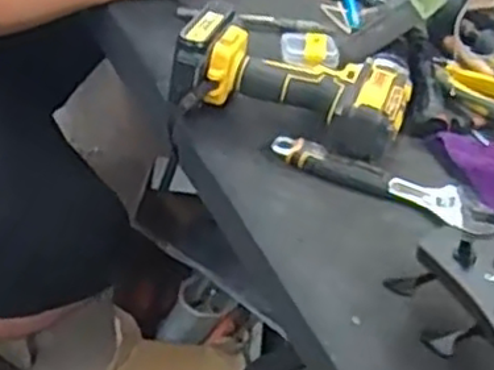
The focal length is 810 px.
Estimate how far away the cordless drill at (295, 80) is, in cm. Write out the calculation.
Opposite edges: (175, 45), (405, 117)
Real size ≈ 22.1 cm
Size in pixels = √((405 − 175)² + (117 − 45)²) = 241 px
Depth = focal length × real size ÷ size in pixels = 810 × 22.1 ÷ 241 = 74.3 cm
